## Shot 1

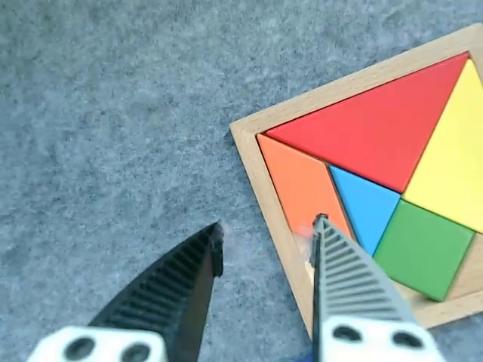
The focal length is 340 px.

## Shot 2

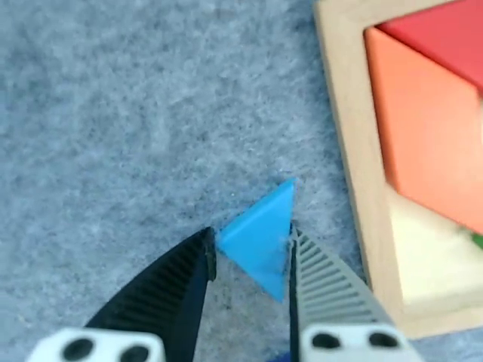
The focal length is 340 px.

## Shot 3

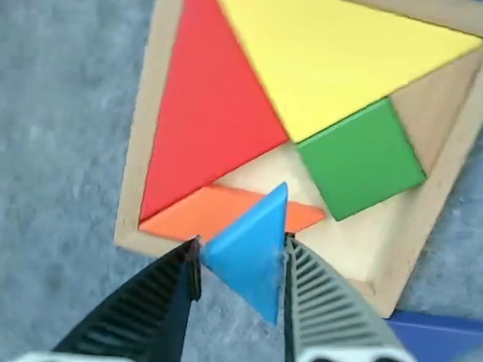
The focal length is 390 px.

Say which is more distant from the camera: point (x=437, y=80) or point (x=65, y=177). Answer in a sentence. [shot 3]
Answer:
Point (x=65, y=177) is the more distant one.
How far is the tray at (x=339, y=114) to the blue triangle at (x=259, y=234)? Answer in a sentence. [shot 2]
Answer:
It's about 4.4 cm.
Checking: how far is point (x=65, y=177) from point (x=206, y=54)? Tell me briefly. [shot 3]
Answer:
Approximately 8.1 cm.
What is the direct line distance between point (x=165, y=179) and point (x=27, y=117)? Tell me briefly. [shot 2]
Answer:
Straight line: 4.4 cm.
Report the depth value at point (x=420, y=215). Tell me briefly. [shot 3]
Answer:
14.4 cm, roughly.
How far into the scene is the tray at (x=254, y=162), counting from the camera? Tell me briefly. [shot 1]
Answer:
16.0 cm or so.
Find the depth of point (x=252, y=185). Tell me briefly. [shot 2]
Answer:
Roughly 10.9 cm from the viewpoint.
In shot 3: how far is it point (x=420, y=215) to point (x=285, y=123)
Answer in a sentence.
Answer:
It comes to 6.0 cm.
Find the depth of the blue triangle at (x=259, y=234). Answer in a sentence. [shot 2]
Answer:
I'd say 11.0 cm.
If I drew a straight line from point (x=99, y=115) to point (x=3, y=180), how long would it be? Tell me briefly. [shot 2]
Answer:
Estimated: 4.1 cm.
